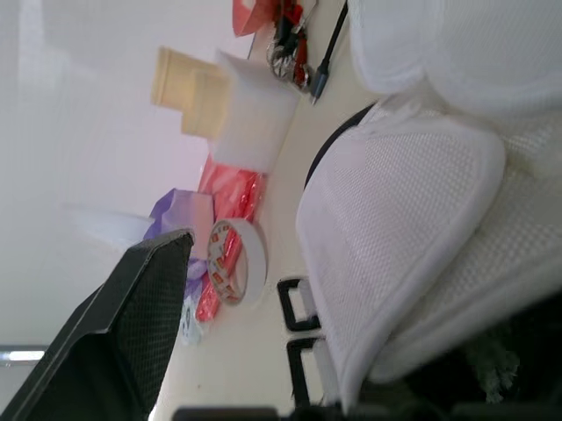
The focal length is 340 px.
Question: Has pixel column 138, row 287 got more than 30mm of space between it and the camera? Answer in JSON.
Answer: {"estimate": true}

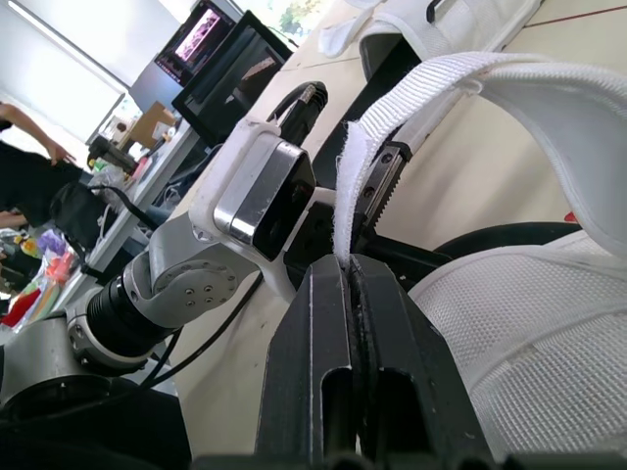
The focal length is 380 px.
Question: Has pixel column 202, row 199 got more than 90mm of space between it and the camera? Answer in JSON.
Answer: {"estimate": true}

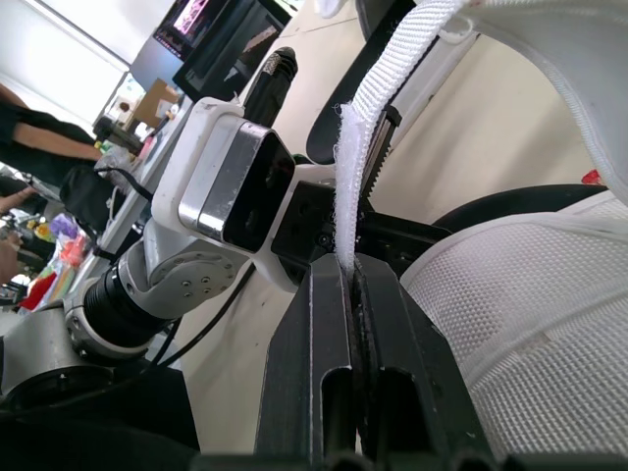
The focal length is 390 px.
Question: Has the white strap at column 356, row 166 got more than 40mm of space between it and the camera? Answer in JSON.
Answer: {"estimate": true}

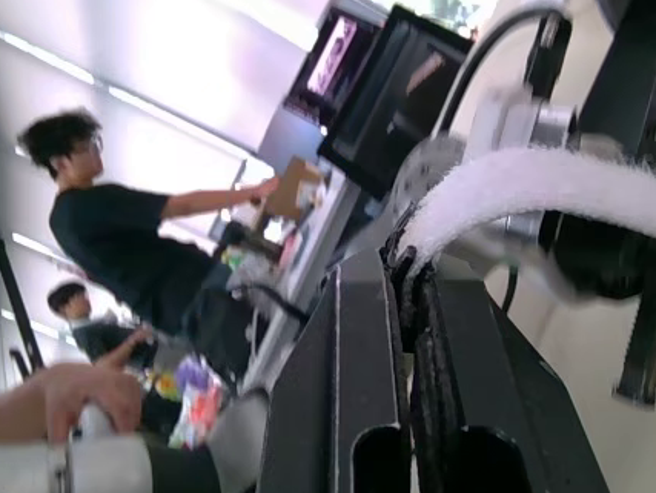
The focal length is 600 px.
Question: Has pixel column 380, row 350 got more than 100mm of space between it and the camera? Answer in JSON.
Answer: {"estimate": false}

